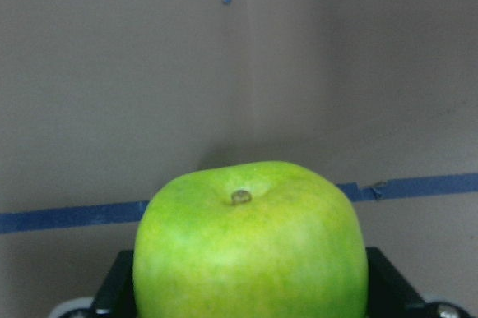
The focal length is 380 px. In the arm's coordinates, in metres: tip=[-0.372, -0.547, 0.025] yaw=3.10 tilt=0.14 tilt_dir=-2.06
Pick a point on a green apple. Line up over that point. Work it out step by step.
Green apple: pixel (250, 240)
Where the gripper would land: (246, 258)
Offset right in the picture ≈ -0.003 m
Offset up in the picture ≈ 0.019 m
Picture right, in the arm's axes = (cos(yaw), sin(yaw)) = (cos(3.10), sin(3.10)) = (-0.999, 0.042)
Picture up, in the arm's axes = (-sin(yaw), cos(yaw)) = (-0.042, -0.999)
Move = offset right × picture right + offset up × picture up = -0.003 × (-0.999, 0.042) + 0.019 × (-0.042, -0.999) = (0.002, -0.019) m
Target = tip + move = (-0.372, -0.547) + (0.002, -0.019) = (-0.370, -0.566) m
Distance to move = √(0.002² + (-0.019)²) = 0.019 m
Lined up already (within 0.02 m)? 0.019 < 0.02, so yes
